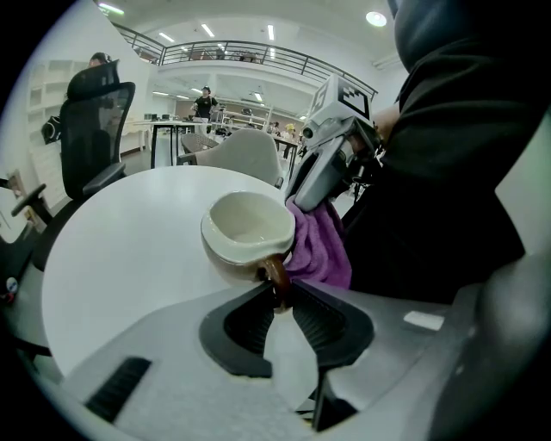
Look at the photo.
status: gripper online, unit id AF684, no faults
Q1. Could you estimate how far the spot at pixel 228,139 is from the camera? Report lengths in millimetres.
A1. around 625 millimeters

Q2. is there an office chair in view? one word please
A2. yes

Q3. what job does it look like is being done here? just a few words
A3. wiping a cup with a cloth

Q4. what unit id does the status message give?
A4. the unit id is AF684.

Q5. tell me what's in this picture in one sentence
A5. two grippers are working at a round white table, one by the brown handle of a cup and the other on a purple cloth, with chairs and a big bright room behind.

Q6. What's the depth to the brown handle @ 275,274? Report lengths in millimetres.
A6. around 97 millimeters

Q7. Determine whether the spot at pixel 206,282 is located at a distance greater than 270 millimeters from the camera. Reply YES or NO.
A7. NO

